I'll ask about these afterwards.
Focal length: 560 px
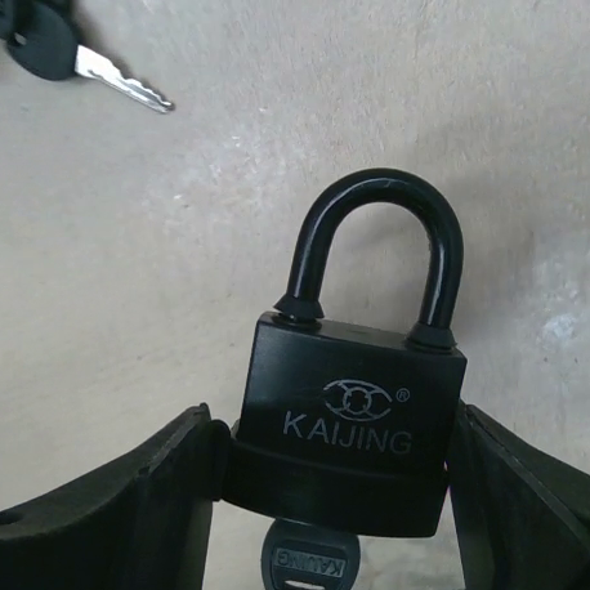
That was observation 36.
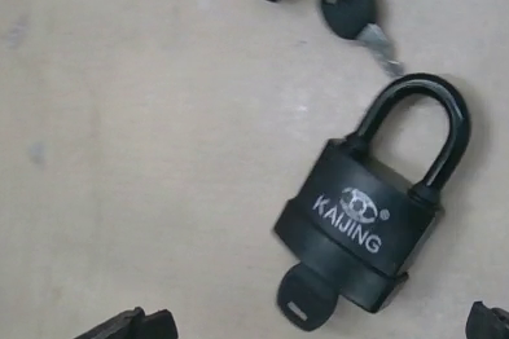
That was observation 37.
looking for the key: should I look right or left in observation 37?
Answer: Right.
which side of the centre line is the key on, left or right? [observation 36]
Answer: Left.
